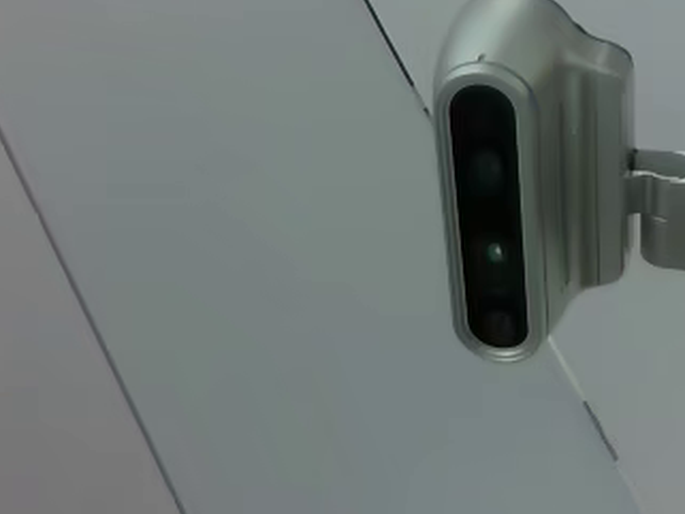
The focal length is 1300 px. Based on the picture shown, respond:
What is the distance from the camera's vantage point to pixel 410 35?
3.007ft

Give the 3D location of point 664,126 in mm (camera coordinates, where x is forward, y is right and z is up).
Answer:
(858, 211, 86)

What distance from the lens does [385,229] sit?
814mm

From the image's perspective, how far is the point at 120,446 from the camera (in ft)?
1.89

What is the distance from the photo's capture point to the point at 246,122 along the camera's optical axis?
2.447 ft

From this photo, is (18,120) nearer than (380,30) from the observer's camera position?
Yes

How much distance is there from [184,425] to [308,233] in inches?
6.91

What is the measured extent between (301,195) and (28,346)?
24.0 cm

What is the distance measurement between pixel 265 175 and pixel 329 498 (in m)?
0.19

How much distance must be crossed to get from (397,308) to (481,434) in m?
0.09

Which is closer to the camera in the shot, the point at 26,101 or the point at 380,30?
the point at 26,101

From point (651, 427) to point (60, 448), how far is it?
48.4 cm

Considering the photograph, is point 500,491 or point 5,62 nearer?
point 5,62

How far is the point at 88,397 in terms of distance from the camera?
0.57 m

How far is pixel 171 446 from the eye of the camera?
0.60m

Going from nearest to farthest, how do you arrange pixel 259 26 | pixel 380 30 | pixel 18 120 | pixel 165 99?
1. pixel 18 120
2. pixel 165 99
3. pixel 259 26
4. pixel 380 30

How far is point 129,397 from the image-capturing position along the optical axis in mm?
589

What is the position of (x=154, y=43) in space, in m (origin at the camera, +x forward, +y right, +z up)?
(0.707, -0.103, 0.118)

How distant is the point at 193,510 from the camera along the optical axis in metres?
0.59

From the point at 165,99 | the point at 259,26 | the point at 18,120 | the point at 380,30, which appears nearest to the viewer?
the point at 18,120

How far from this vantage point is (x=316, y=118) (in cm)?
80.7

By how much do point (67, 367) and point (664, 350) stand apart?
46.6 cm

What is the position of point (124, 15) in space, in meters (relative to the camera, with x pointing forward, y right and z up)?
(0.697, -0.118, 0.131)
